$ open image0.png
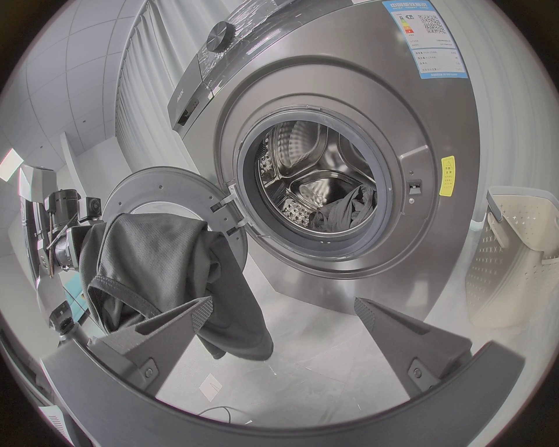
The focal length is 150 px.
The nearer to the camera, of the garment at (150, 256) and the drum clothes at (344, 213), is the garment.
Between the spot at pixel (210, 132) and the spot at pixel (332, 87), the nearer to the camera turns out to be the spot at pixel (332, 87).
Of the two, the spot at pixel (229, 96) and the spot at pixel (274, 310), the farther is the spot at pixel (274, 310).
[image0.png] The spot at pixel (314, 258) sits 37.6 centimetres from the camera.
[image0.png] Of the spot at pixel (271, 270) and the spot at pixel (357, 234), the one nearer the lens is the spot at pixel (357, 234).
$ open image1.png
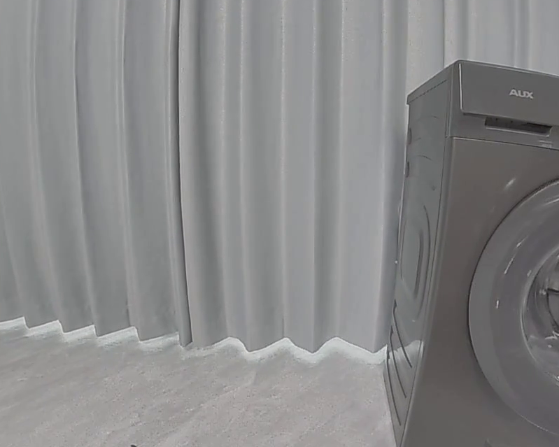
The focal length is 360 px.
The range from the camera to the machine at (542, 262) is 52.6 centimetres.
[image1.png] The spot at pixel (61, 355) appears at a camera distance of 114.4 centimetres.
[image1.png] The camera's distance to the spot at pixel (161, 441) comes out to 78.3 centimetres.
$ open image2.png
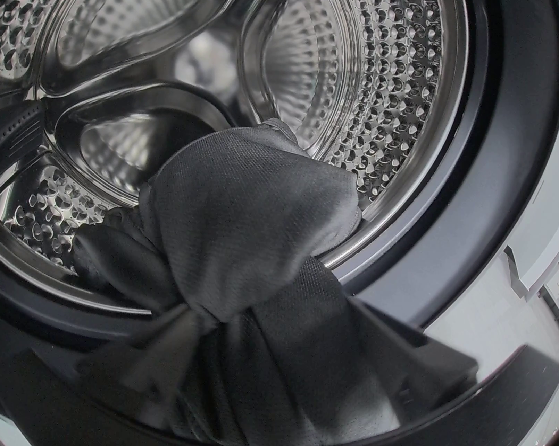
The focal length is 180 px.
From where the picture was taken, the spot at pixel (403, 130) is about 20.6 centimetres away.
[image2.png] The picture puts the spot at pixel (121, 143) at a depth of 19.0 centimetres.
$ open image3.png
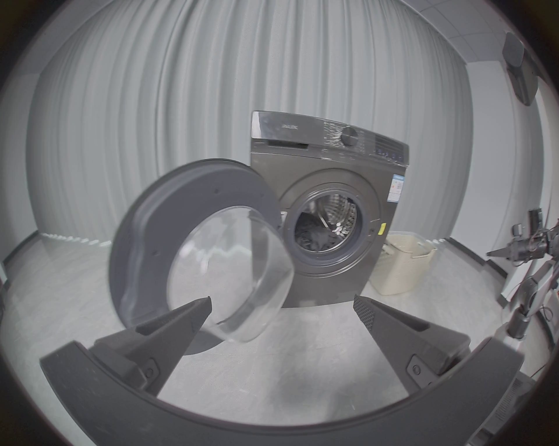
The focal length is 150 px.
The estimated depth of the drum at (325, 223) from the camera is 77.0 centimetres.
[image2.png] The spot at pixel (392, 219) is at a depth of 12.4 centimetres.
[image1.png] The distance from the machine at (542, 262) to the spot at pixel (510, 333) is 13.7 centimetres.
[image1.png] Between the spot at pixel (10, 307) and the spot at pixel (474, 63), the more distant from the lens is the spot at pixel (10, 307).
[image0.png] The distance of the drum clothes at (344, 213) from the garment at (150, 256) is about 44.7 centimetres.
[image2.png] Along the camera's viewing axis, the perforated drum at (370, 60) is 20.4 centimetres out.
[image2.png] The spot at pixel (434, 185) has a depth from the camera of 10.1 centimetres.
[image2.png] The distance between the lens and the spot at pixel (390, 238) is 12.1 centimetres.
